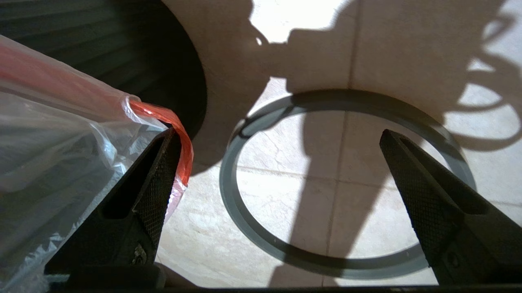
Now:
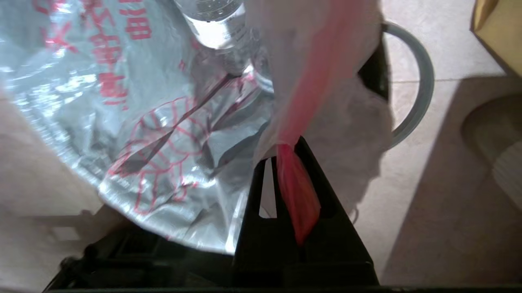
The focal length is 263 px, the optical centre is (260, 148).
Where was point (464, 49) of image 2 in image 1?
out of view
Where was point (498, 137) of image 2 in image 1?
out of view
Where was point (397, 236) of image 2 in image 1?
out of view
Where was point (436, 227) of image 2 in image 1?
out of view
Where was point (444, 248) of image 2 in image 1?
out of view
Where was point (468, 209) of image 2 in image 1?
out of view
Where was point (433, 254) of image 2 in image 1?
out of view
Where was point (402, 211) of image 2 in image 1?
out of view
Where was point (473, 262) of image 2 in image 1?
out of view
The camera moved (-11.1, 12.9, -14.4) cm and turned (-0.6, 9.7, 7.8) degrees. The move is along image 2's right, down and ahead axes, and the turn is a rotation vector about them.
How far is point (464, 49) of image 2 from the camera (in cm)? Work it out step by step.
Match in image 1: out of view, so can't triangulate
Estimated depth ≈ 38.6 cm
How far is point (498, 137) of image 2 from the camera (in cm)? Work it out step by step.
Match in image 1: out of view, so can't triangulate
Estimated depth ≈ 39.5 cm
